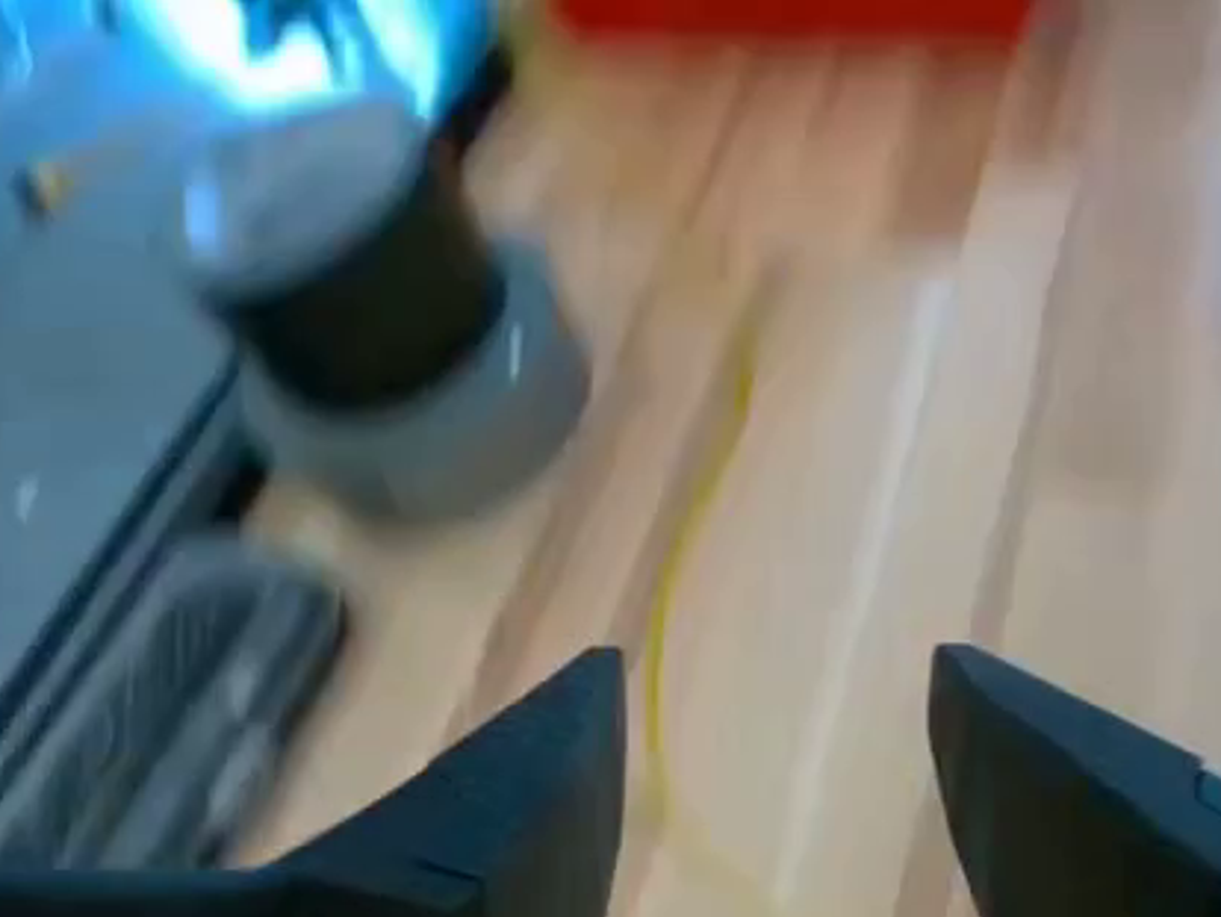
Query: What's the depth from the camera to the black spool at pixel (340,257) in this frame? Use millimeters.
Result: About 304mm.
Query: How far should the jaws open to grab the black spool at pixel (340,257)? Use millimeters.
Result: About 93mm.
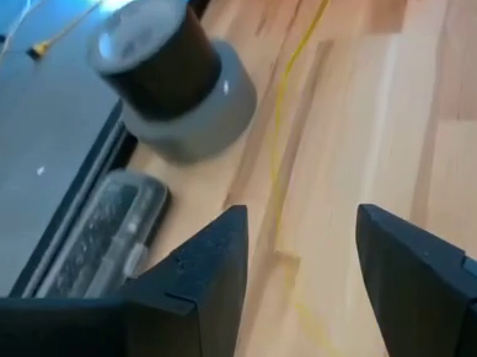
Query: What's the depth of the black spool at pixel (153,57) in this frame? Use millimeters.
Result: About 333mm.
